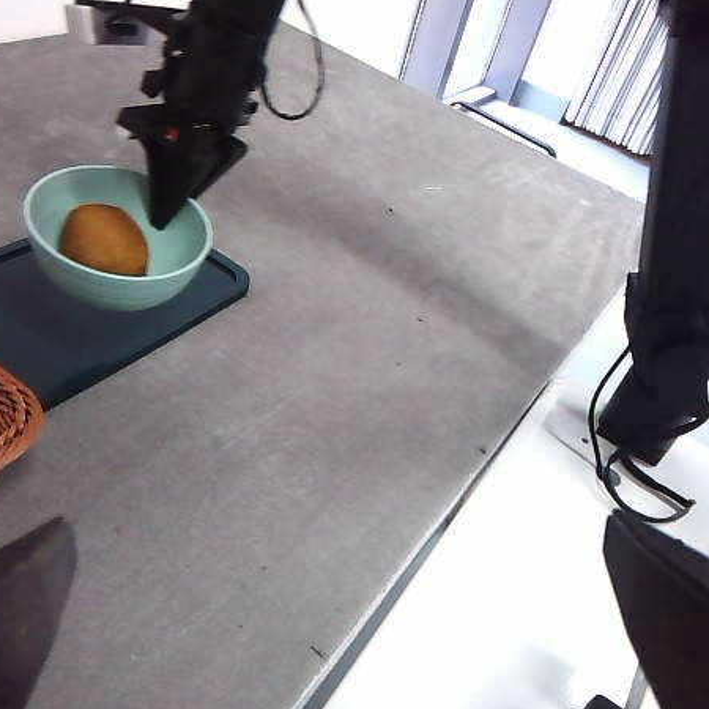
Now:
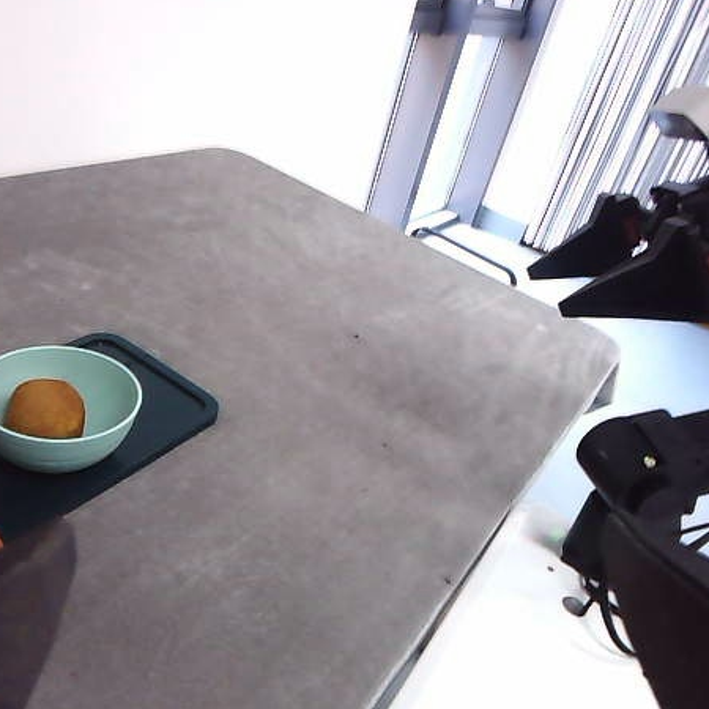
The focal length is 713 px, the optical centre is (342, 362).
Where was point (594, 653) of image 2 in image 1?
hidden
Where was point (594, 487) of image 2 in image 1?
[632, 362]
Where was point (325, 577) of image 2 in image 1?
[360, 445]
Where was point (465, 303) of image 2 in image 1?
[505, 176]
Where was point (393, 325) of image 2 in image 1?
[428, 198]
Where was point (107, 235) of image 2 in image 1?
[129, 102]
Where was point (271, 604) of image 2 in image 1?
[307, 469]
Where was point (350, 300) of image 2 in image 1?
[384, 172]
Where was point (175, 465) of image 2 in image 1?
[208, 335]
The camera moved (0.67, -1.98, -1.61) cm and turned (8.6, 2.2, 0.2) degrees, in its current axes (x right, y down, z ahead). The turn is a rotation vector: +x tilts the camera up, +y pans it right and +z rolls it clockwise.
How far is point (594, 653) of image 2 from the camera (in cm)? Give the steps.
Match in image 1: hidden, so can't triangulate
Estimated depth ≈ 54.0 cm
